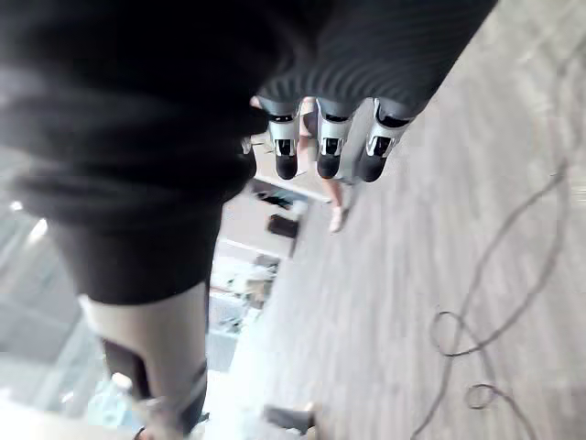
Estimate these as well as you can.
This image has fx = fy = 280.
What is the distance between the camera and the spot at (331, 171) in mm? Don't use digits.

one hundred ninety-one millimetres

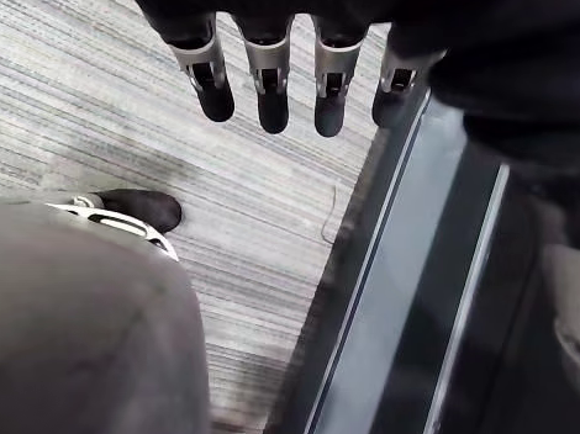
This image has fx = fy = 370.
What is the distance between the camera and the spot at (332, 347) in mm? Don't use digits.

five hundred fifty-two millimetres

